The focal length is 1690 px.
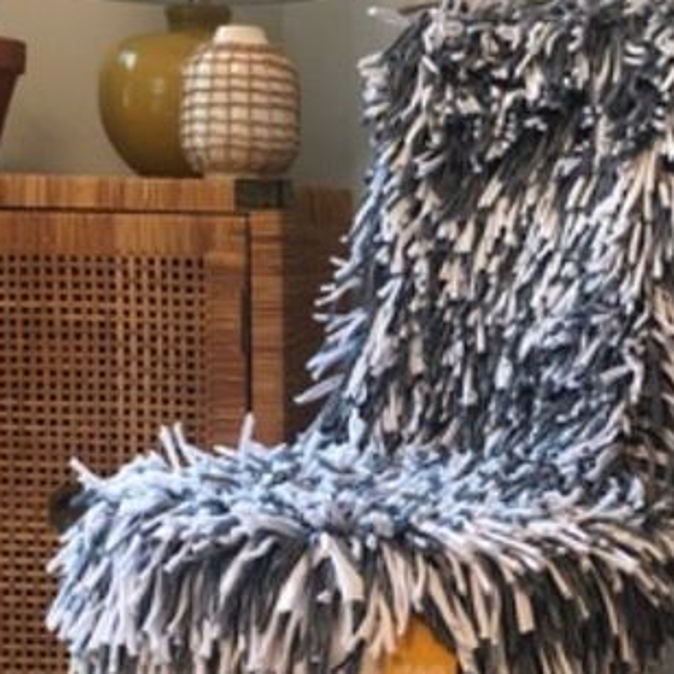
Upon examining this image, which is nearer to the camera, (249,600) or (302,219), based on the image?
(249,600)

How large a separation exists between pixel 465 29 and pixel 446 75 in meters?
0.04

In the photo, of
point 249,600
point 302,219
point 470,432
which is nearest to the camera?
point 249,600

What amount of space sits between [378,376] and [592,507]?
32 cm

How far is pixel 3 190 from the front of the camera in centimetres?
176

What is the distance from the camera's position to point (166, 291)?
68.4 inches

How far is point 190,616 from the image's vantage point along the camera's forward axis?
1169mm

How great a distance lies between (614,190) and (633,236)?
2.2 inches

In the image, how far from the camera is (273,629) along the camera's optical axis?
1.13 meters

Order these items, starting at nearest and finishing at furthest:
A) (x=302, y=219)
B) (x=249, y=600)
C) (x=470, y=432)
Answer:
(x=249, y=600) → (x=470, y=432) → (x=302, y=219)

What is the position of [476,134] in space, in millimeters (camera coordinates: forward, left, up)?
(1544, -126, 182)

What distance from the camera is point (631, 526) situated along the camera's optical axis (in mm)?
1226

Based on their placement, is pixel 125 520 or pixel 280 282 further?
pixel 280 282

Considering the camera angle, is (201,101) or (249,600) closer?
(249,600)

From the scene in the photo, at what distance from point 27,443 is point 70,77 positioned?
707 mm

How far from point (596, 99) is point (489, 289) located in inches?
7.5

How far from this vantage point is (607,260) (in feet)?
4.57

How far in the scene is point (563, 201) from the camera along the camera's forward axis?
4.85 feet

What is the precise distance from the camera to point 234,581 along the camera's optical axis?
1154 mm

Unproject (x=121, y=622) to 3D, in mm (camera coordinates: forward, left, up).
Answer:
(1203, 153, -203)

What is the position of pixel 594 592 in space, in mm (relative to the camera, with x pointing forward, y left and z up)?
(1162, -179, -177)

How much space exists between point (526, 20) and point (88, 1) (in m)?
0.94

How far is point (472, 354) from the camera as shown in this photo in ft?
4.96
